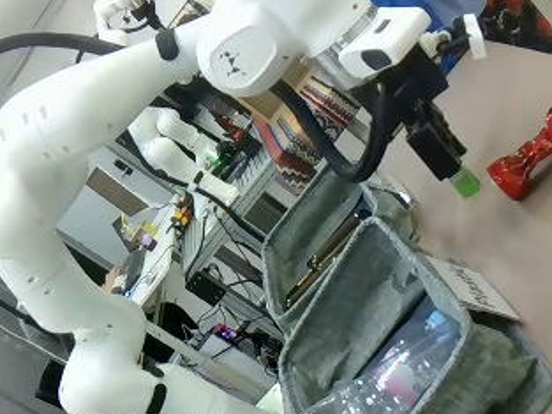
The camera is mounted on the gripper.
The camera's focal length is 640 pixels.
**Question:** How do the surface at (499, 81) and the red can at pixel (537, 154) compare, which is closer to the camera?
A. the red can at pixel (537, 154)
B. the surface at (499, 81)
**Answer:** A. the red can at pixel (537, 154)

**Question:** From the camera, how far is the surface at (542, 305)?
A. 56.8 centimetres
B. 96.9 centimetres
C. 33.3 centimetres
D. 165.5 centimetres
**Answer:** A. 56.8 centimetres

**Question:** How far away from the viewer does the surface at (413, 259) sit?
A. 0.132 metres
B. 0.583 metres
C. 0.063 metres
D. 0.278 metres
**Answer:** B. 0.583 metres

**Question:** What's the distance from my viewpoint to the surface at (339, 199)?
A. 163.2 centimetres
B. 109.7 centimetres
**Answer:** B. 109.7 centimetres

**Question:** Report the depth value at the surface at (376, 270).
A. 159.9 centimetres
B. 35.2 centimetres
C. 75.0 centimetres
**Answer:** C. 75.0 centimetres

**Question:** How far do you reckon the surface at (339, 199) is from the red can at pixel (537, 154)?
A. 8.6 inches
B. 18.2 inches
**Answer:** B. 18.2 inches

